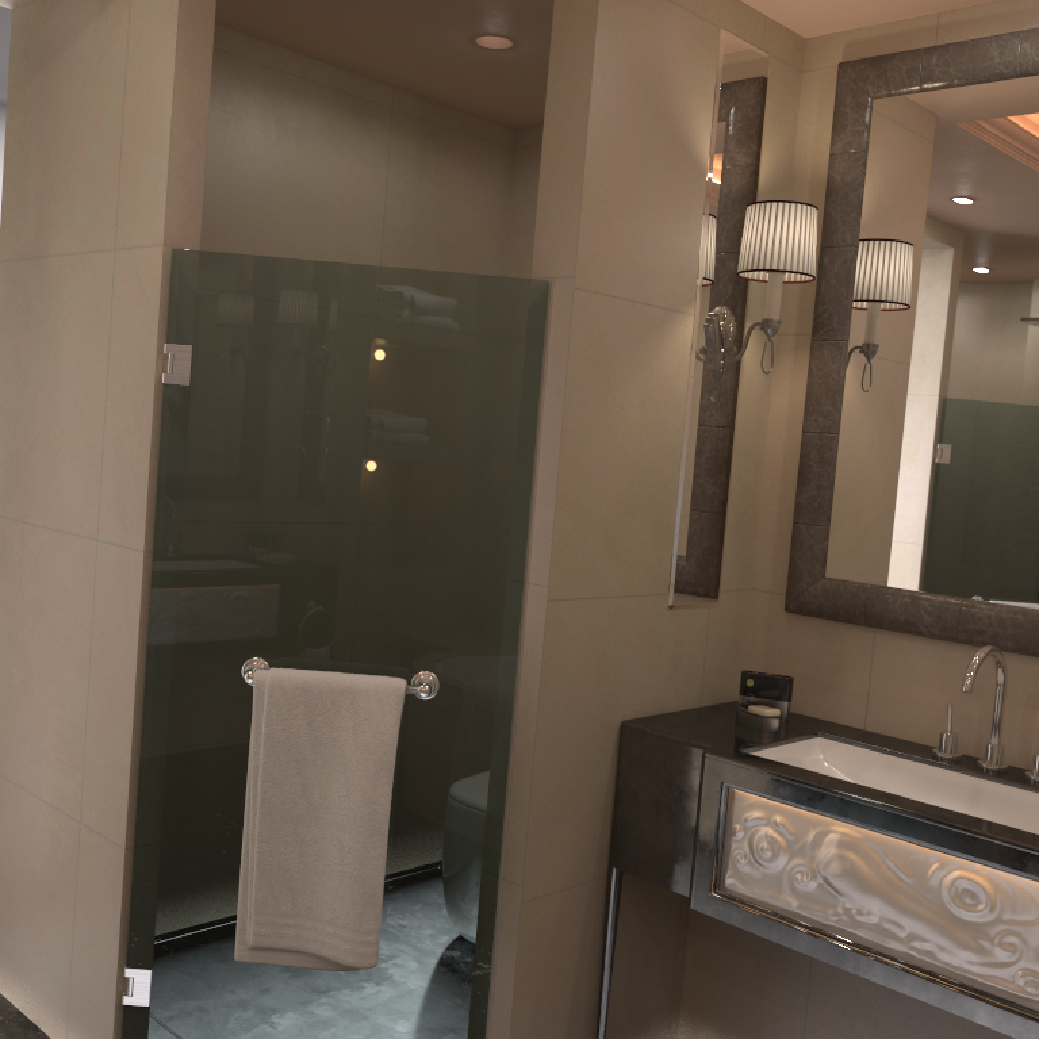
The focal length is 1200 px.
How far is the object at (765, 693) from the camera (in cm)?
284.5
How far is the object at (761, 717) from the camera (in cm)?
275.4
